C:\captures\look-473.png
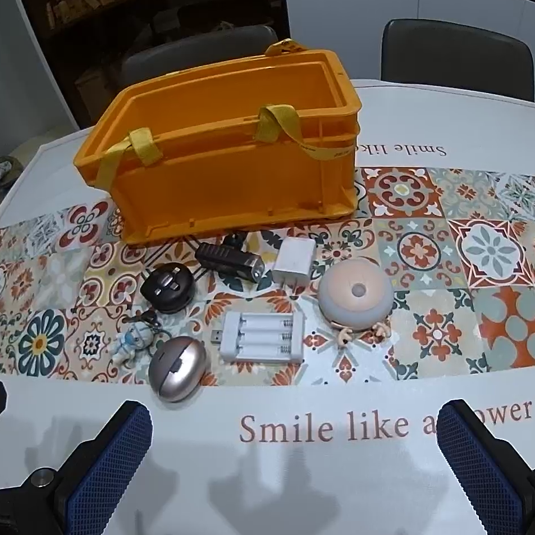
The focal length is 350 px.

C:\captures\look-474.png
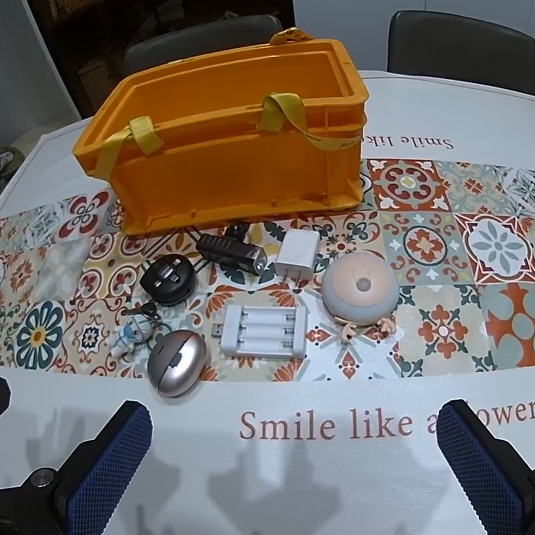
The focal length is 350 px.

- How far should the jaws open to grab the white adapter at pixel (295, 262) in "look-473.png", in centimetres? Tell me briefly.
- 3.6 cm wide.
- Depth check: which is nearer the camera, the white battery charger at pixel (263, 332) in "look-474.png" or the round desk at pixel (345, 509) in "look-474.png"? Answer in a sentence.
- The round desk is the nearer one.
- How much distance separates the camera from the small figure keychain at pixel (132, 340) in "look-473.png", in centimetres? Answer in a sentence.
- That's 31.5 cm.
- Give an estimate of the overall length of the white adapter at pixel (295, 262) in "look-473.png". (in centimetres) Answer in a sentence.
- My estimate is 5.3 cm.
